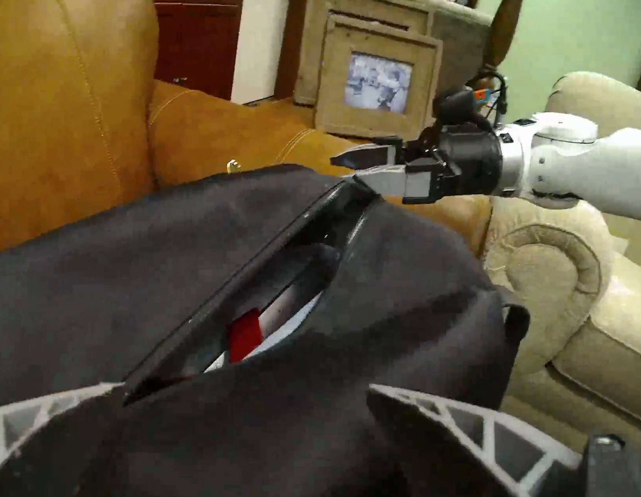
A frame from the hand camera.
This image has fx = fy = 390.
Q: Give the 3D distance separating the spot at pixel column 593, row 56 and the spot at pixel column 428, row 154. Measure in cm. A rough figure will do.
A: Somewhere around 384 centimeters.
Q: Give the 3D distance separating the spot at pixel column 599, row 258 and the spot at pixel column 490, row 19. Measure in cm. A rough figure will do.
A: Somewhere around 146 centimeters.
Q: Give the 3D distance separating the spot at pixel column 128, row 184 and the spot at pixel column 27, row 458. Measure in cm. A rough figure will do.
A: Somewhere around 64 centimeters.
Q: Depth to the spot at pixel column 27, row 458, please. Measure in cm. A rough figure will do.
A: Looks like 6 centimeters.
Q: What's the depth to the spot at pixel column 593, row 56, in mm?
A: 3138 millimeters from the camera.
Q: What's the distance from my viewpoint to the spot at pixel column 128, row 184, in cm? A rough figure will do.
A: That's 62 centimeters.
